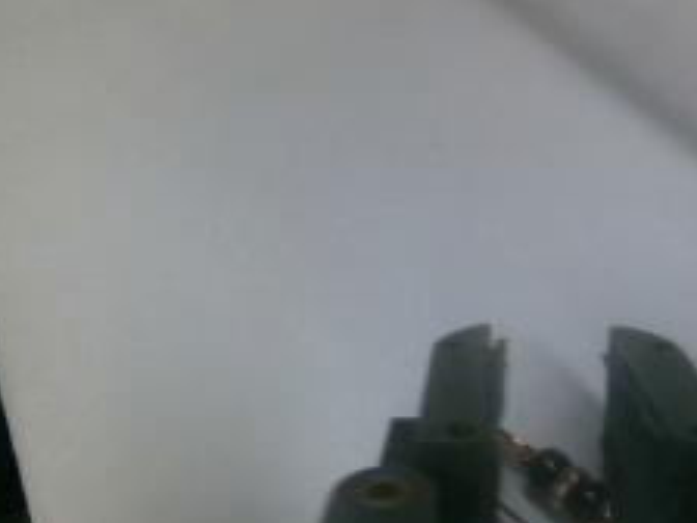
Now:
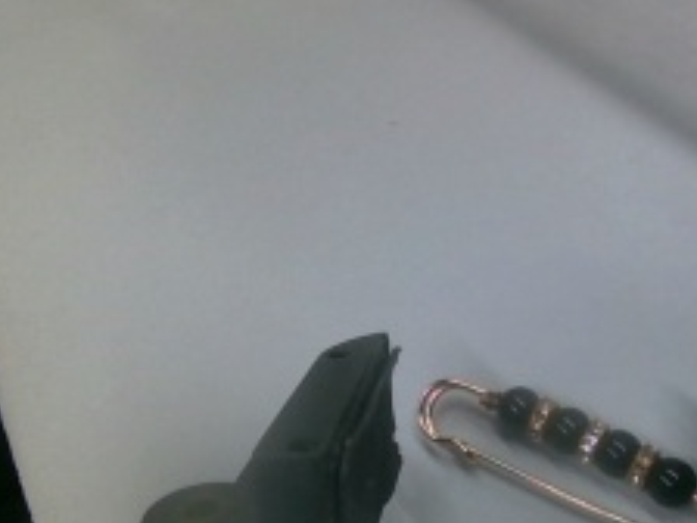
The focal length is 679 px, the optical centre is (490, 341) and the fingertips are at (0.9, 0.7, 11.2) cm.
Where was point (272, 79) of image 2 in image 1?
[299, 83]
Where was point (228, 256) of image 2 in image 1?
[246, 266]
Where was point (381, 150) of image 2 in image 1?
[406, 164]
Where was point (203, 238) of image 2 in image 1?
[222, 246]
